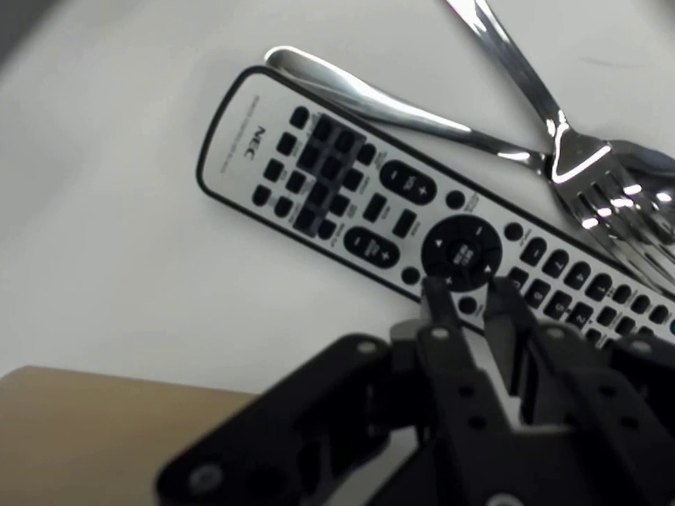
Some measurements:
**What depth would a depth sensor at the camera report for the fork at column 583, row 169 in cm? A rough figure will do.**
The camera depth at the fork at column 583, row 169 is 20 cm.

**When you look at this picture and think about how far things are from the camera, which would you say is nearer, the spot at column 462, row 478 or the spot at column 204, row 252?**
Of the spot at column 204, row 252 and the spot at column 462, row 478, the one nearer the lens is the spot at column 462, row 478.

